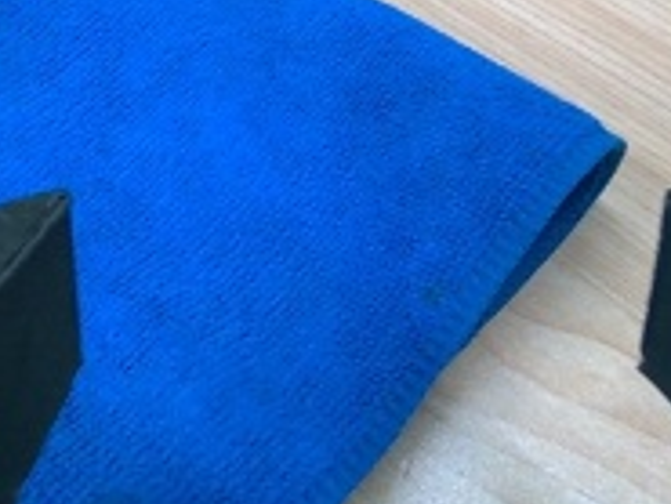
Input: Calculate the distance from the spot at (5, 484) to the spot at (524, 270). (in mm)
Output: Somewhere around 118 millimeters.
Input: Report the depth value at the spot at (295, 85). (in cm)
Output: The depth is 17.7 centimeters.
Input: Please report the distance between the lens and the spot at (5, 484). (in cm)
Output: The depth is 7.8 centimeters.
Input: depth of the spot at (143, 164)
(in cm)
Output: The camera is 17.1 centimeters from the spot at (143, 164).
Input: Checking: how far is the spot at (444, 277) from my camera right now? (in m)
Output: Its depth is about 0.148 meters.
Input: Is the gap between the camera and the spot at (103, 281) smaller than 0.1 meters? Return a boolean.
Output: false
